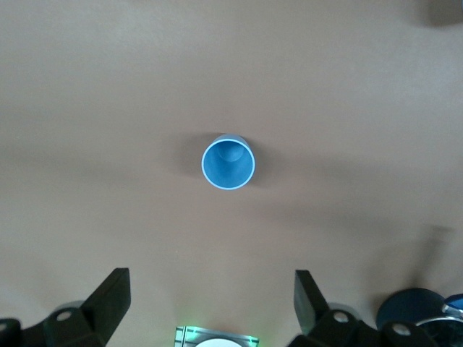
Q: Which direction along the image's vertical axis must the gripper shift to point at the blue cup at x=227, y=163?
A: up
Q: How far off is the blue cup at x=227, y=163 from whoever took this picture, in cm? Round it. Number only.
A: 51
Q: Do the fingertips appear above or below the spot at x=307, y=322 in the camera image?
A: above
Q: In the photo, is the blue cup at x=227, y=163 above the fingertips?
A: yes
